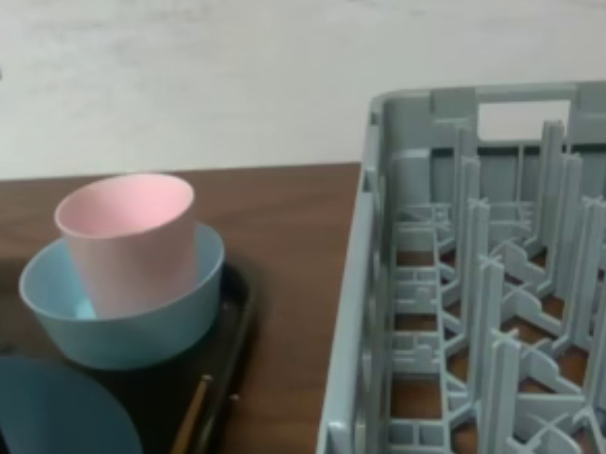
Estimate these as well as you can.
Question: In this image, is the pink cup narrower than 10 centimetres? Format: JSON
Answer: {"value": true}

